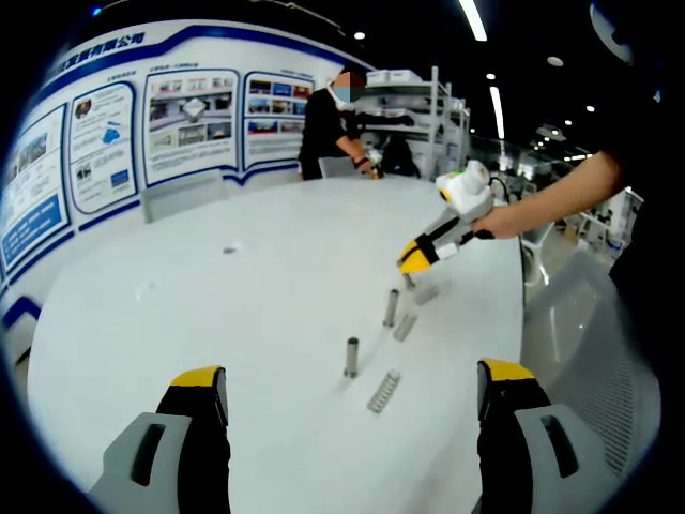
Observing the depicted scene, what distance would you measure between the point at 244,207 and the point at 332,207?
13.79 inches

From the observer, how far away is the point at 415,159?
2336 millimetres

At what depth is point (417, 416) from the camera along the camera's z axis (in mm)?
189

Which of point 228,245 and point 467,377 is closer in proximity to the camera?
point 467,377

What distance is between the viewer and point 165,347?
0.226 metres

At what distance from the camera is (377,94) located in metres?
2.408

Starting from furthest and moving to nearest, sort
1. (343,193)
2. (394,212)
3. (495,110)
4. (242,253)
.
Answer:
(495,110) > (343,193) > (394,212) > (242,253)

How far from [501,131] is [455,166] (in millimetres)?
2265

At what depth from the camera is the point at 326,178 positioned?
1474 millimetres

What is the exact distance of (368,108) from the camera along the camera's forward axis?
2.978 meters

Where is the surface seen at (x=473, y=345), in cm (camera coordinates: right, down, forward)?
(17.7, 11.7, 27.1)

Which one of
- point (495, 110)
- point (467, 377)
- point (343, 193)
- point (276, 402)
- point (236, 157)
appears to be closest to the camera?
point (276, 402)

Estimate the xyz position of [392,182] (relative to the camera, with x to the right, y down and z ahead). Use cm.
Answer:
(29.0, -53.1, 142.0)

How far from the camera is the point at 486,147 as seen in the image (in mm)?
3792

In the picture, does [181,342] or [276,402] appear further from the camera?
[181,342]

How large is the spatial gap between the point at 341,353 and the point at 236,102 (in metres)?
2.378

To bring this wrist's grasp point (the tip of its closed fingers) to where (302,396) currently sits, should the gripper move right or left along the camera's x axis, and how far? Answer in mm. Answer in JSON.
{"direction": "left", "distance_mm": 53}

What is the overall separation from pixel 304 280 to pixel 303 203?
53.2 centimetres

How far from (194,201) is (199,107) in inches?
53.62

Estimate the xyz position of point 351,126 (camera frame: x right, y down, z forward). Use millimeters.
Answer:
(22, -973, 1420)

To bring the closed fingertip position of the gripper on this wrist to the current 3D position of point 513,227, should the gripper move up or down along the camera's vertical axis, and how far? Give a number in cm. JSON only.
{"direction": "up", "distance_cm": 11.2}

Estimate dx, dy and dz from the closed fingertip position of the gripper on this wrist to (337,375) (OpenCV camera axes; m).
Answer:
(-0.016, 0.069, 0.120)

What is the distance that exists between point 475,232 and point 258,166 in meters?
2.365

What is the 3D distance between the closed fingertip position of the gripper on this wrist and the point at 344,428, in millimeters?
121

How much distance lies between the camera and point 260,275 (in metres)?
0.401

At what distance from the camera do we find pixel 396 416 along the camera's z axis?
7.50 inches
